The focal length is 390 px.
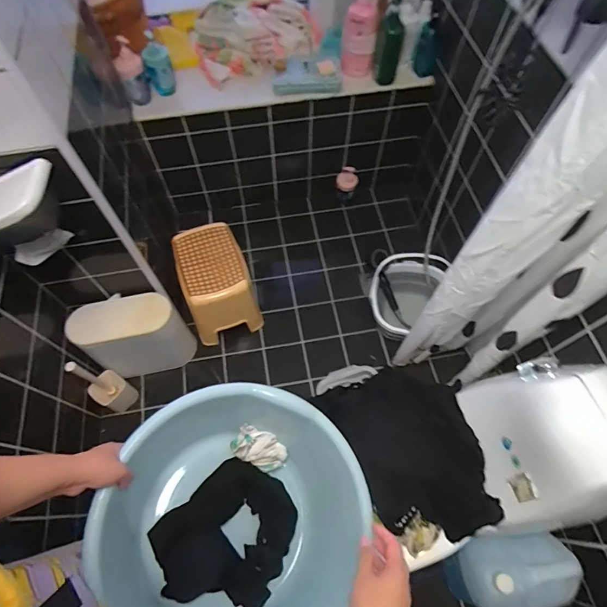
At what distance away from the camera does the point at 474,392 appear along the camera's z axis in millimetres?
871

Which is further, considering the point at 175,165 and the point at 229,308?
the point at 175,165

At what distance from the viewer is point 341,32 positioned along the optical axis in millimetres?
1359

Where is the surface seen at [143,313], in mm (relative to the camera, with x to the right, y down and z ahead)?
(-494, 29, 1204)

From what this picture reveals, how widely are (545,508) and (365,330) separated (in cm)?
88.0

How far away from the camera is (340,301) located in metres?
1.587

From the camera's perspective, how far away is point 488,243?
31.04 inches

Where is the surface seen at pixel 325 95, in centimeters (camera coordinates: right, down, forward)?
(7.5, -72.0, 135.2)

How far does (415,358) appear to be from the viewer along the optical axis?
55.24 inches

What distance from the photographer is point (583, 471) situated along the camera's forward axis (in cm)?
64.0

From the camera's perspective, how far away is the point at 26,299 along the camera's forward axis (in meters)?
1.115

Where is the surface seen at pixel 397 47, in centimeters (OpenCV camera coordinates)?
(30.8, -84.2, 129.0)

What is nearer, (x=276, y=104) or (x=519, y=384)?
(x=519, y=384)

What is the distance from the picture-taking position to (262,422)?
0.870m

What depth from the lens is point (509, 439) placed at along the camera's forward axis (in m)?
0.776

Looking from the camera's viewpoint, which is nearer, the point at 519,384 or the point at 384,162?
the point at 519,384

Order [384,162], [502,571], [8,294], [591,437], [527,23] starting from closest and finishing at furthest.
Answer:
[591,437]
[527,23]
[502,571]
[8,294]
[384,162]

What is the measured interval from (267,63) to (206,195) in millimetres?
580

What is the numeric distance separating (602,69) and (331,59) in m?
1.103

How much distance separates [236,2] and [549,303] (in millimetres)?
1380

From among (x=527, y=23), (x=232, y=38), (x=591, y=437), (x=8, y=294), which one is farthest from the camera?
(x=232, y=38)

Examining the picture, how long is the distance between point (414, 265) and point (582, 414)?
2.699ft

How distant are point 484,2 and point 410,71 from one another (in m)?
0.314
